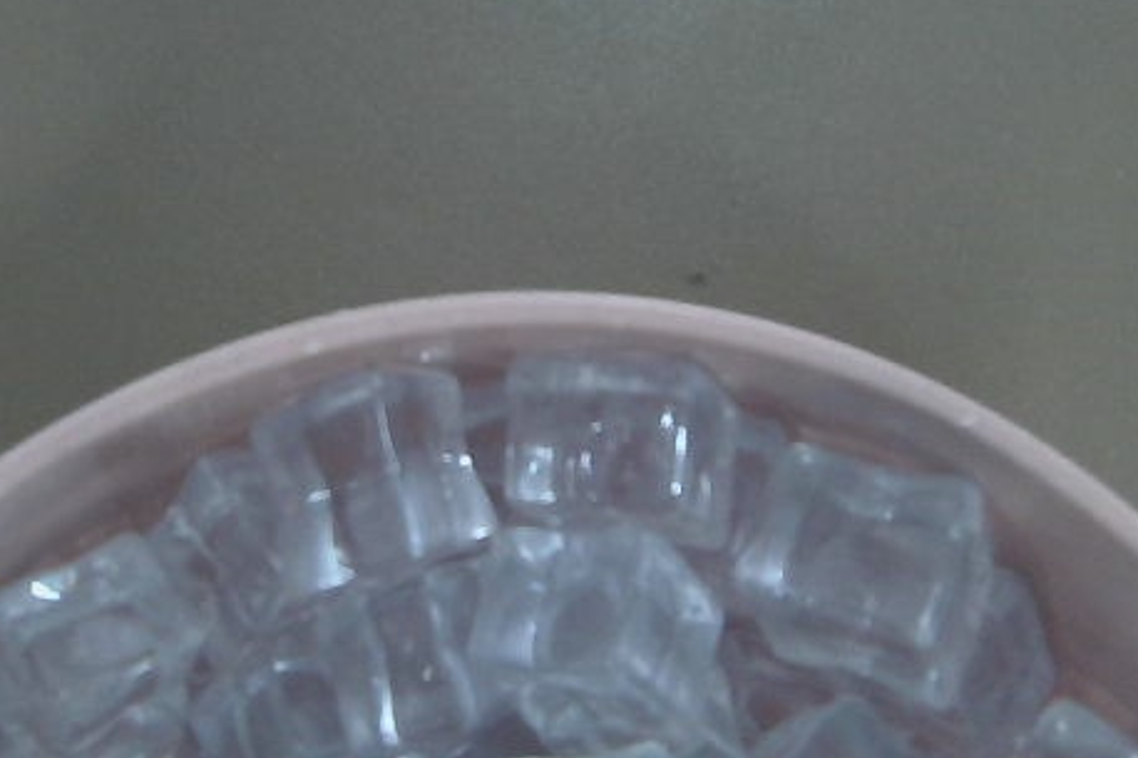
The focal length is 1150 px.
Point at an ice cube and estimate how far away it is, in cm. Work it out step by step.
Location: (617, 431)
Edge pixels: (510, 438), (731, 455)
Size in the image = √((731 - 510)² + (455 - 438)²) = 222 px
Real size ≈ 2.8 cm
Distance from the camera = focal length · real size / size in the image = 1150 · 2.8 / 222 = 14.5 cm
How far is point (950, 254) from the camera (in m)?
0.228
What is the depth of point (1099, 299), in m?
0.229
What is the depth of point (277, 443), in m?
0.145
